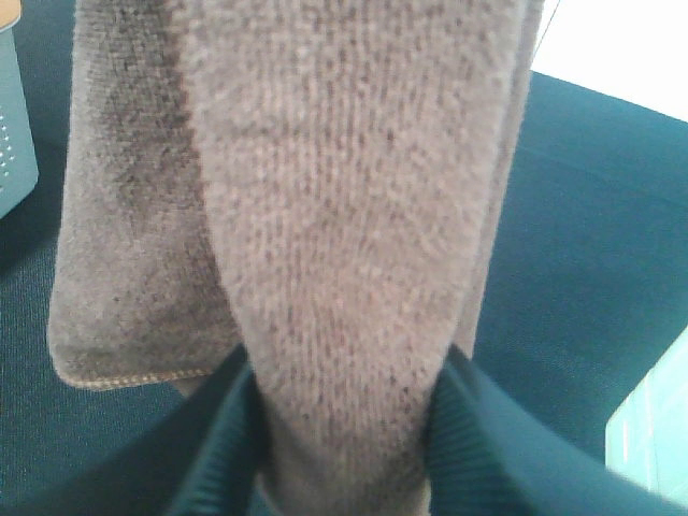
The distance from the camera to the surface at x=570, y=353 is 50.8 centimeters.
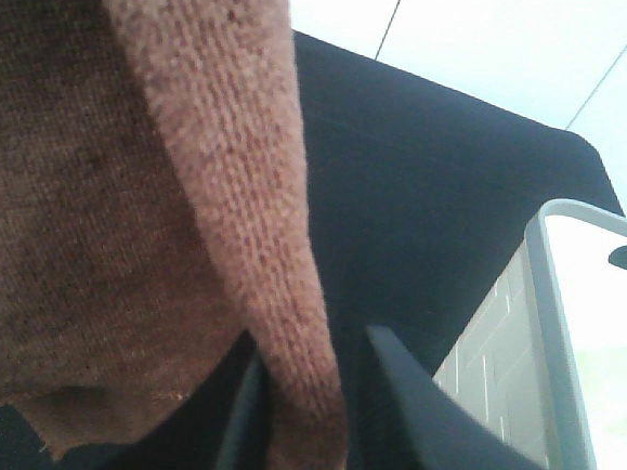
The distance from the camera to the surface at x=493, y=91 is 84.9 centimeters.
